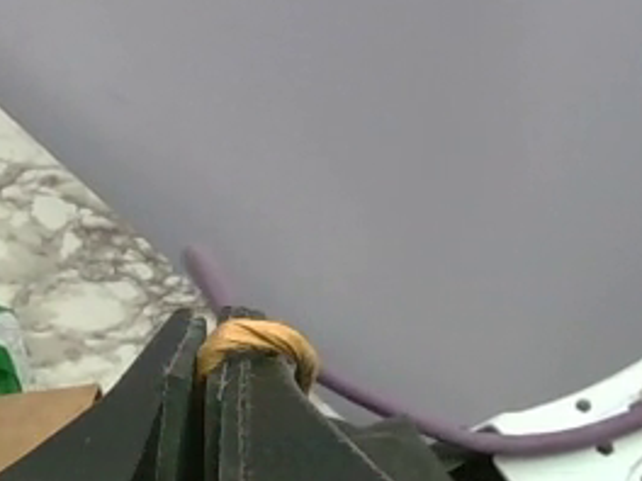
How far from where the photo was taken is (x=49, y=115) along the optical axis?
3.158 feet

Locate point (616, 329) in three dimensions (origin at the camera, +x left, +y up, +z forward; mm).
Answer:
(-243, -73, 807)

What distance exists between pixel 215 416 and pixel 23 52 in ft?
3.060

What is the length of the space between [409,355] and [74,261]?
314mm

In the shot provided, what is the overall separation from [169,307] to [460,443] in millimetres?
544

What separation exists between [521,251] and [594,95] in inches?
5.62

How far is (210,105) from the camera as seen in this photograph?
35.20 inches

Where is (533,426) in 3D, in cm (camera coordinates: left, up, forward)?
(-7.5, -6.6, 34.5)

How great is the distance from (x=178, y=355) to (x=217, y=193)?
800 millimetres

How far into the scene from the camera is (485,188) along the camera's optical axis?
32.20 inches

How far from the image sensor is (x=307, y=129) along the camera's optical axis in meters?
0.865

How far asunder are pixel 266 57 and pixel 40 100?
26.2cm

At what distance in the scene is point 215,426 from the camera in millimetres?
98

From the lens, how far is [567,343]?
82.5 centimetres

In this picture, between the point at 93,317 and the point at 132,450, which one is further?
the point at 93,317

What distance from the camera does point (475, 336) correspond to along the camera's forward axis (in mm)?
854

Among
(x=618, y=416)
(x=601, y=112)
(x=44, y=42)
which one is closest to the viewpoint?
(x=618, y=416)

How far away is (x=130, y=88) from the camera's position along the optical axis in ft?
3.024

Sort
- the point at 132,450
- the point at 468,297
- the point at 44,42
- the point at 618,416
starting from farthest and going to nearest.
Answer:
the point at 44,42, the point at 468,297, the point at 618,416, the point at 132,450

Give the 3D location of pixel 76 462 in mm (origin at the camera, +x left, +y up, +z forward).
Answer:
(22, -20, 85)

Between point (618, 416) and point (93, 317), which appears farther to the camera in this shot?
point (93, 317)

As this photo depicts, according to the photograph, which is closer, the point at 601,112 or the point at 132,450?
the point at 132,450

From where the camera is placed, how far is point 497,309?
2.758 ft
